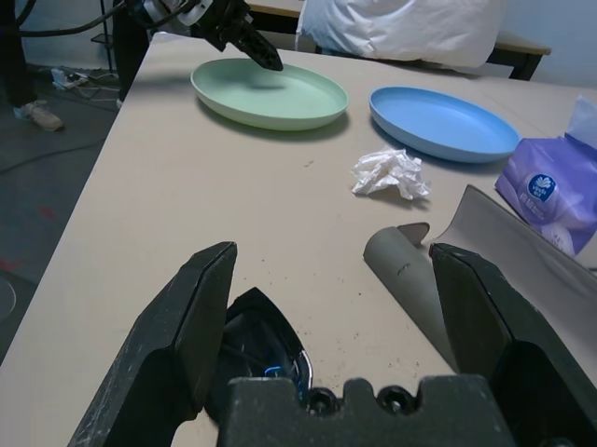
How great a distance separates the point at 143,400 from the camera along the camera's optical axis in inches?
2.71

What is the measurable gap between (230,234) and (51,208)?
3.974ft

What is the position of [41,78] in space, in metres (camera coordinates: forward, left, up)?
(1.915, 1.364, 0.773)

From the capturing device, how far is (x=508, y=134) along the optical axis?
0.451m

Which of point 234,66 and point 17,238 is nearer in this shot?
point 234,66

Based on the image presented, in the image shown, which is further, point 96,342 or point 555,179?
point 555,179

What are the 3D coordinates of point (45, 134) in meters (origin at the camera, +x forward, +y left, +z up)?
(1.513, 1.061, 0.373)

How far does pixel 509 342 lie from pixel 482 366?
0.49 inches

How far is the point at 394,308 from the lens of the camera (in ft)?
0.751

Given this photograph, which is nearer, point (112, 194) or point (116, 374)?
point (116, 374)

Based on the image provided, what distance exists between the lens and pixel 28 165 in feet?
4.395

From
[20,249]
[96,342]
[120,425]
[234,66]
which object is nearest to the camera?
[120,425]

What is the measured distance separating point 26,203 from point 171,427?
1411mm

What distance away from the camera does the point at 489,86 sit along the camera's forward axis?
70.7cm

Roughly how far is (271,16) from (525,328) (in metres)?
1.009

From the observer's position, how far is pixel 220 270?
0.104 meters

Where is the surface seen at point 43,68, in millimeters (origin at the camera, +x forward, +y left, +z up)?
(1984, 1403, 858)

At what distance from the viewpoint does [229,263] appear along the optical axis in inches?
4.40

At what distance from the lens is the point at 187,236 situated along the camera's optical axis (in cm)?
24.5

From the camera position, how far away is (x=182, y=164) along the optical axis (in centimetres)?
31.0

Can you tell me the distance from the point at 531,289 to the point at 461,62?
64.8 centimetres

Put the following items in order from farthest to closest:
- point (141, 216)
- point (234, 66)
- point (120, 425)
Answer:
point (234, 66)
point (141, 216)
point (120, 425)

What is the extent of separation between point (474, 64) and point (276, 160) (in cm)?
61.6
